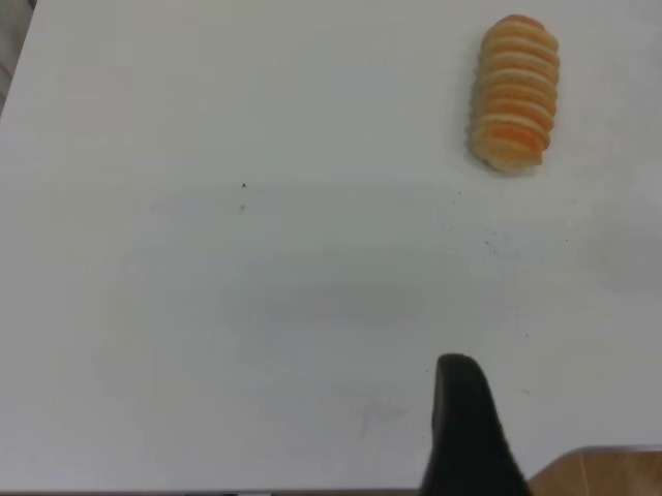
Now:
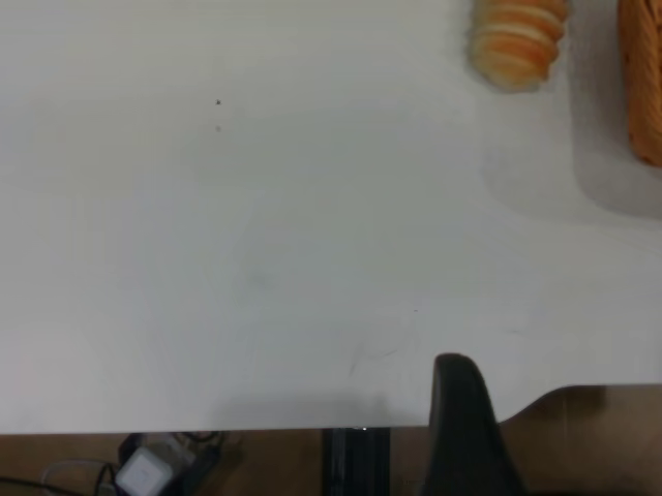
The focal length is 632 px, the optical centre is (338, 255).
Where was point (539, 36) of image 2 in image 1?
[532, 124]
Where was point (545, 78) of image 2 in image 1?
[540, 161]
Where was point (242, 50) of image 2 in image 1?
[267, 141]
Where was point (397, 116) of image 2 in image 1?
[406, 195]
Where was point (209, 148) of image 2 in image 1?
[233, 221]
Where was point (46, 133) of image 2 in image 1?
[85, 209]
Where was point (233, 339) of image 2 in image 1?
[246, 396]
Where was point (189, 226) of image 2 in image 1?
[210, 290]
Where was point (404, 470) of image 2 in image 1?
out of view
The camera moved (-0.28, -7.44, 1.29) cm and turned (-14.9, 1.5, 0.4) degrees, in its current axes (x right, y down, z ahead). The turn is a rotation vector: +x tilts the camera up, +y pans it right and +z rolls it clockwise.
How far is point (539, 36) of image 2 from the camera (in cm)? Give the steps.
In image 1: (532, 124)
Lens distortion: small
Without the rotation = (532, 124) rotated by (14.9, -1.5, -0.4) degrees = (530, -61)
Disparity in y = -61 - 36 = -97 px
Pixels from centre = -61 - 255 = -316 px
Depth = (focal length * move down - pixels from centre * move ahead) / disparity = (632 * (-7.44) - (-316) * 1.29) / (-97) = (-4702.08 - (-407.64)) / (-97) = -4294.44 / (-97) = 44.3 cm
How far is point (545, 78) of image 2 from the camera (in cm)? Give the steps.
In image 1: (540, 161)
Lens distortion: small
Without the rotation = (540, 161) rotated by (14.9, -1.5, -0.4) degrees = (535, -18)
Disparity in y = -18 - 78 = -96 px
Pixels from centre = -18 - 255 = -273 px
Depth = (focal length * move down - pixels from centre * move ahead) / disparity = (632 * (-7.44) - (-273) * 1.29) / (-96) = (-4702.08 - (-352.17)) / (-96) = -4349.91 / (-96) = 45.3 cm
